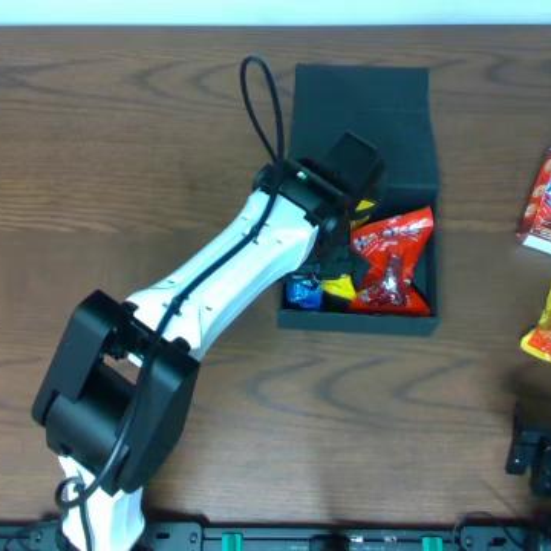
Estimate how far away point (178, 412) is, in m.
0.485
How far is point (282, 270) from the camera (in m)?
0.584
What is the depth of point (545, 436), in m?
0.688
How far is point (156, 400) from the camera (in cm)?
45.6
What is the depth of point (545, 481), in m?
0.697
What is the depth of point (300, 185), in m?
0.604
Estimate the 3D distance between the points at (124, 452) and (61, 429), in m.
0.051
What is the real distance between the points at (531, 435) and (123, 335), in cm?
42.6
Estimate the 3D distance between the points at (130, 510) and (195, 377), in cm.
23.9
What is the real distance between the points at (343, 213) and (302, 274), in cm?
17.5
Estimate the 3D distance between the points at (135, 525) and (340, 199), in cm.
36.8
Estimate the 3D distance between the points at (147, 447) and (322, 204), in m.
0.249
